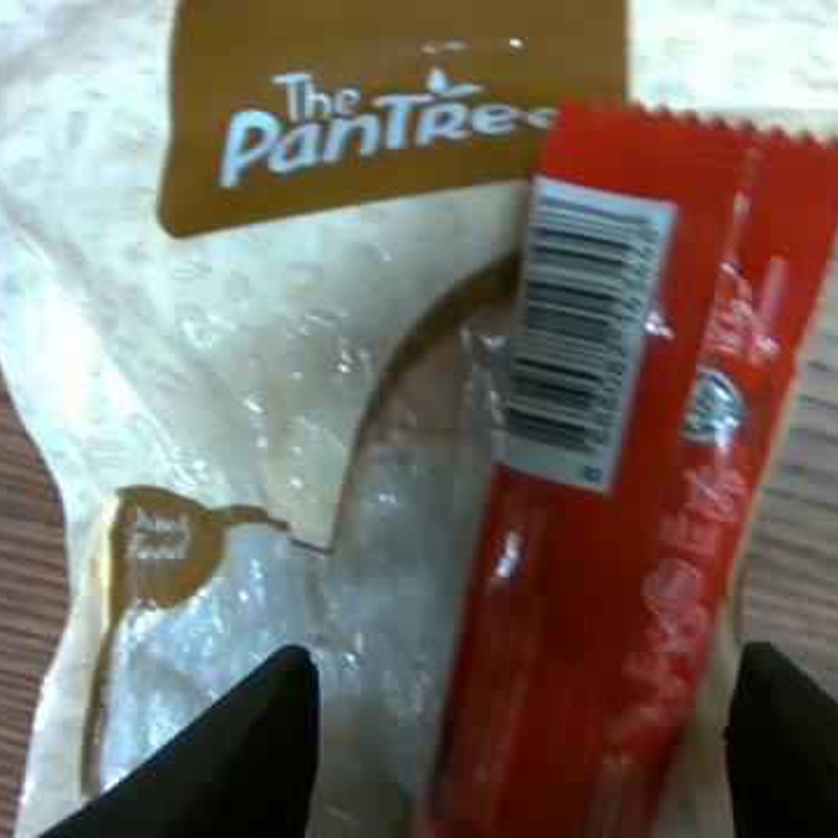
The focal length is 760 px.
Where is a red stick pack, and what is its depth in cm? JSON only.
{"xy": [687, 208], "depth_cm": 8.1}
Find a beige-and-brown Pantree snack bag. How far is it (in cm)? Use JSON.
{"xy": [243, 164], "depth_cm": 10.5}
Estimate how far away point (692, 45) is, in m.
0.106
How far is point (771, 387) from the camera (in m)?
0.082
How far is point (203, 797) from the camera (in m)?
0.062
